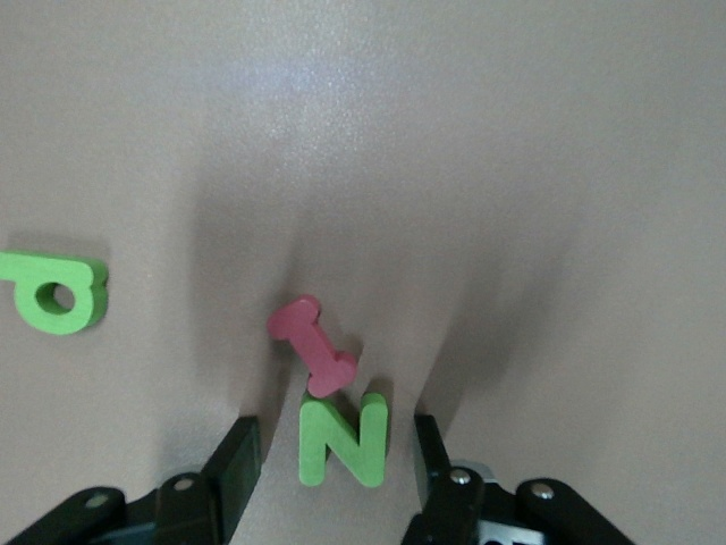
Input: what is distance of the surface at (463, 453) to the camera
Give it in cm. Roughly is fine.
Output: about 16 cm
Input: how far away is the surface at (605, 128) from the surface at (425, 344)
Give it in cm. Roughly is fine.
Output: about 9 cm
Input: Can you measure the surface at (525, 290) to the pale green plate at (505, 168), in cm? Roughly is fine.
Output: no pale green plate in this image
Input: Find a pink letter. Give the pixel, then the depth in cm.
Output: (312, 346), 14 cm
